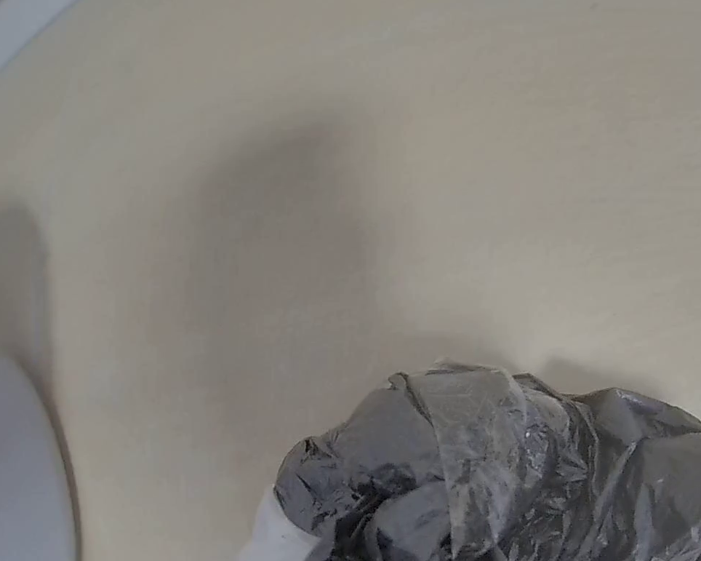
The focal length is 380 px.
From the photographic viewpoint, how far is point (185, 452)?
0.158 meters

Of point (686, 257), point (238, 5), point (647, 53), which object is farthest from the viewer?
point (238, 5)

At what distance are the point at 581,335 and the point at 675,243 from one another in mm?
58

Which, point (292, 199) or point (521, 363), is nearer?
point (521, 363)

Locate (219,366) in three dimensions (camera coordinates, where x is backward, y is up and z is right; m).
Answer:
(-0.161, -0.036, -0.058)

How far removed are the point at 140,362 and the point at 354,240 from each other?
0.121 meters

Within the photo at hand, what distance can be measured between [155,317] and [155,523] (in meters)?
0.100

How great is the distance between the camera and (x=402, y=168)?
0.156 m

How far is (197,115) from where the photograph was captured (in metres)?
0.200

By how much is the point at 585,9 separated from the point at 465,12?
64 millimetres

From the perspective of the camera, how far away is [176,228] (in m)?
0.185

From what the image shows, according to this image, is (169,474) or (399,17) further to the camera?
(399,17)

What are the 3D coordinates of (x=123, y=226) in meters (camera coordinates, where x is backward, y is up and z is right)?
(-0.200, 0.031, -0.126)

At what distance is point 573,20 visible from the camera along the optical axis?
0.501ft

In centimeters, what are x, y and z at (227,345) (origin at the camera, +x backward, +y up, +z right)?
(-16.2, -2.7, -5.4)

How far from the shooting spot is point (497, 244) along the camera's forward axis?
138 millimetres

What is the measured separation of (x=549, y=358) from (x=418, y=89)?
13.1cm

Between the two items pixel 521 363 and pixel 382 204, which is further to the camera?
pixel 382 204

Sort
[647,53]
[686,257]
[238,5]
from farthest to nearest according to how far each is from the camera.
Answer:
[238,5], [647,53], [686,257]

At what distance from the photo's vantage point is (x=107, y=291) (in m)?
0.194

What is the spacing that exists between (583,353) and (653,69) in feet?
0.484

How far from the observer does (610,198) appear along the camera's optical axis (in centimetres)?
12.8

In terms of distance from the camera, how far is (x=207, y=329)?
0.167 m
